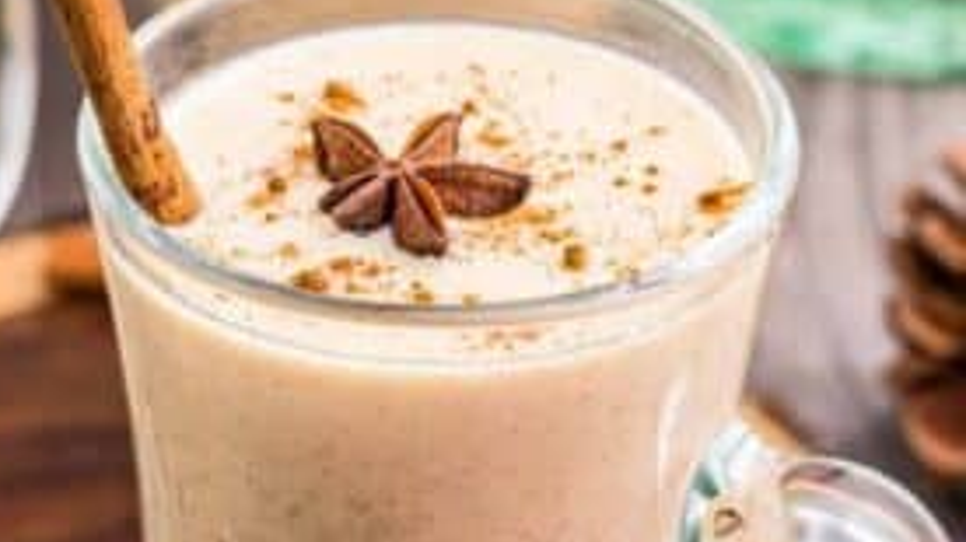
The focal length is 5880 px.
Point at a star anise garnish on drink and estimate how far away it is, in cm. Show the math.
Position in the image: (411, 183)
Endpoints: (320, 169), (523, 197)
Size in the image = √((523 − 320)² + (197 − 169)²) = 205 px
Physical size ≈ 2.4 cm
Depth = focal length × physical size ÷ size in the image = 5880 × 2.4 ÷ 205 = 68.8 cm
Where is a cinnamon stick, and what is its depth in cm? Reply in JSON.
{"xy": [99, 22], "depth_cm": 68.4}
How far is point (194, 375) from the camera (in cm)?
68.7
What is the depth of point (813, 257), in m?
0.947
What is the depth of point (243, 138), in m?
0.714
